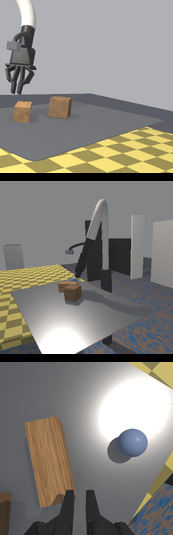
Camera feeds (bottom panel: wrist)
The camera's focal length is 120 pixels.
Operator: Which way should you move, and how far in each direction, so you point directly at the block located at (50, 460)?
A. right by 3.6 centimetres, then down by 2.5 centimetres B. right by 3.6 centimetres, then up by 2.5 centimetres C. left by 3.6 centimetres, then up by 2.5 centimetres D. left by 3.6 centimetres, then down by 2.5 centimetres
Robot: C. left by 3.6 centimetres, then up by 2.5 centimetres
Operator: Sideways and up-down adjustment to point the claw at the ball located at (132, 443)?
A. left by 6.5 centimetres, then up by 4.5 centimetres B. right by 6.5 centimetres, then up by 4.5 centimetres C. right by 6.5 centimetres, then down by 4.5 centimetres D. left by 6.5 centimetres, then down by 4.5 centimetres
Robot: B. right by 6.5 centimetres, then up by 4.5 centimetres
Operator: Camera distance of the ball located at (132, 443)?
A. 15.3 centimetres B. 7.5 centimetres
Robot: A. 15.3 centimetres
